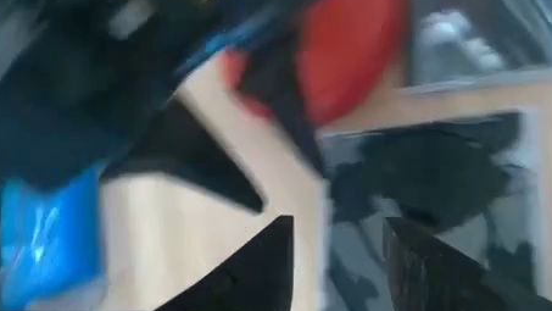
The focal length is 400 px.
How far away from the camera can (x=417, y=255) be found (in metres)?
0.078

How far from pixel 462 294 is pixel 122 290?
38.7cm

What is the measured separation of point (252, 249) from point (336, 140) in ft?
0.648

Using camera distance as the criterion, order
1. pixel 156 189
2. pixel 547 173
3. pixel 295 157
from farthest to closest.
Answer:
pixel 156 189
pixel 295 157
pixel 547 173

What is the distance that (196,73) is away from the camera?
38.5 cm

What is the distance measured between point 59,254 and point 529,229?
0.419 metres

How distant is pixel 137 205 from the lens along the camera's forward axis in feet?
1.312

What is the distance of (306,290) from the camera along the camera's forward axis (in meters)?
0.262

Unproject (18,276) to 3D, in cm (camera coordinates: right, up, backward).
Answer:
(-28.5, -13.4, -44.9)

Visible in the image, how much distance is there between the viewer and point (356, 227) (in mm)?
249

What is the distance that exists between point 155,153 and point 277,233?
0.322 feet

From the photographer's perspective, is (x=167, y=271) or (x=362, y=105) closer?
(x=362, y=105)

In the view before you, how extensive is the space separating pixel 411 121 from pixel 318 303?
0.132m

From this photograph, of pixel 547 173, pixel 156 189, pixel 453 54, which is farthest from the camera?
pixel 156 189

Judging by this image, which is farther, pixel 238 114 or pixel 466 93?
pixel 238 114

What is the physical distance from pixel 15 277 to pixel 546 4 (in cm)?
55.0

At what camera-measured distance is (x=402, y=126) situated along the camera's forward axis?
24.4 centimetres

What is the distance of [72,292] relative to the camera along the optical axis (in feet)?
1.445

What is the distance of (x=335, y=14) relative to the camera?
26.0cm

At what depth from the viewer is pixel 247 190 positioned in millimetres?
198

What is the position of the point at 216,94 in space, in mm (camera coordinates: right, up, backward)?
(-53, 54, -361)

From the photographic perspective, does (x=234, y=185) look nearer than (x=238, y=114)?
Yes

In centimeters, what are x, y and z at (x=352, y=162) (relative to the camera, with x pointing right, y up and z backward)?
(5.2, -0.5, -26.0)
